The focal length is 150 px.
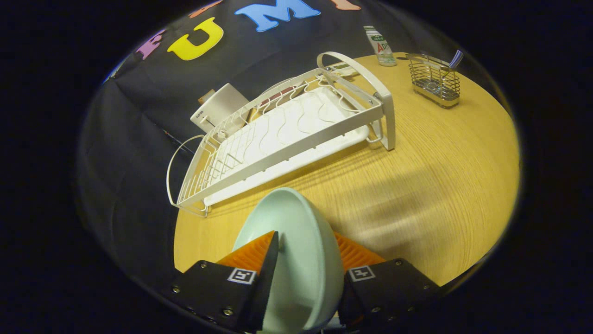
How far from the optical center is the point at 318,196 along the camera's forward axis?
0.209 m

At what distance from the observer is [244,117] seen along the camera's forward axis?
45.1cm

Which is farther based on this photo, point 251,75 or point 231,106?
point 251,75

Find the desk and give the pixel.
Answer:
[440, 176]

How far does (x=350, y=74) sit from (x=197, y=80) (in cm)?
71.5

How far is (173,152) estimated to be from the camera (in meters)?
0.683

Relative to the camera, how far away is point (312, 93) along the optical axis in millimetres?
367

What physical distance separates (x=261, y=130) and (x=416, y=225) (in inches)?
15.47

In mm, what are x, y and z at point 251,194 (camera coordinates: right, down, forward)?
(-89, 44, 263)

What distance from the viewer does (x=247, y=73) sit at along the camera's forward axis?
0.550 metres

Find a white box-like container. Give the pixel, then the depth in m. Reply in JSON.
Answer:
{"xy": [217, 109], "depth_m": 0.353}

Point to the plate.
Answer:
[296,241]

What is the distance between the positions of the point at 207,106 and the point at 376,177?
449 mm

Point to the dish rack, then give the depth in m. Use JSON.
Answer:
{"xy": [282, 134], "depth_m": 0.317}

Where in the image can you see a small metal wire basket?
(436, 84)

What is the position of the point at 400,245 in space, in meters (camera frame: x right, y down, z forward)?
(0.107, 0.089, 0.119)

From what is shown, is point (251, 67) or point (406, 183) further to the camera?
point (251, 67)

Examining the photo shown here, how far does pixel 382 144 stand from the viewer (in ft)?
0.653

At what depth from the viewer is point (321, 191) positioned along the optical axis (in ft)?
0.694

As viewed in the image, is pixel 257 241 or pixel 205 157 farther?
pixel 205 157

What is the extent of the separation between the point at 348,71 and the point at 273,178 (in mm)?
476

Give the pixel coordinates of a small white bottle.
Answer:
[381,46]

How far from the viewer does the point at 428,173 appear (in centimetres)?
14.3
